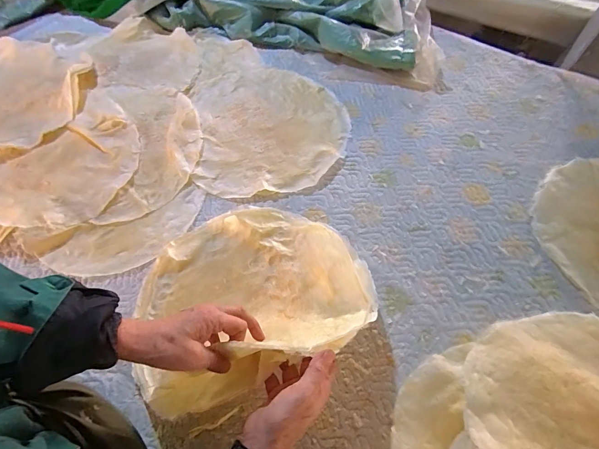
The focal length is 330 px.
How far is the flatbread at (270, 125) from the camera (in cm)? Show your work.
Opposite edges: (202, 132), (350, 132)
Real size ≈ 32.7 cm
Size in pixels = 350 − 202 = 148 px
Distance = focal length × real size / size in pixels = 330 × 32.7 / 148 = 72.9 cm
